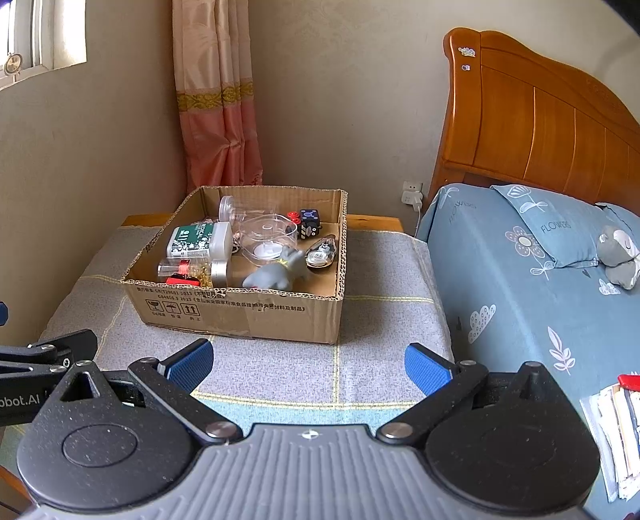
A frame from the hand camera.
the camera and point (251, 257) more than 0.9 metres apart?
No
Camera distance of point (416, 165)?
1.126 metres
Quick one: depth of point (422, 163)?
1.115 metres
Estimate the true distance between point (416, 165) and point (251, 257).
0.990 metres
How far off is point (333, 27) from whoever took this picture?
0.785 metres
